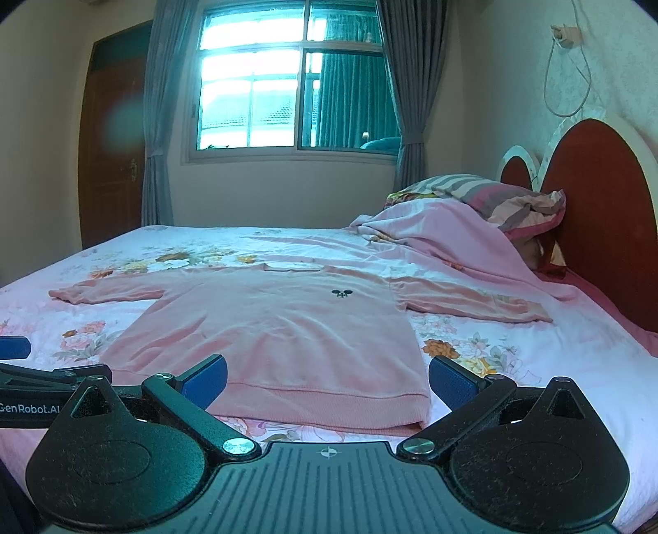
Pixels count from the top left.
the pink blanket seen at (452, 242) distance to camera:
0.88 m
spatial distance the spot at (188, 116) to the pink blanket seen at (452, 242):
2.10 m
the spot at (445, 424) camera distance:
0.06 m
the spot at (111, 66) or the spot at (503, 245) farther away:
The spot at (111, 66)
line length the spot at (111, 66) to the spot at (452, 131):
2.92 m
depth reading for the spot at (452, 131):
1.91 m
the spot at (137, 210) depth value:
2.01 m
